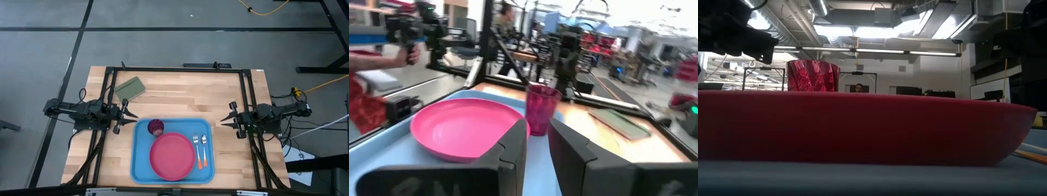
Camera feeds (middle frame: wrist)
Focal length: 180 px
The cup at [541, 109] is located 32.2 centimetres from the end effector's fingertips.
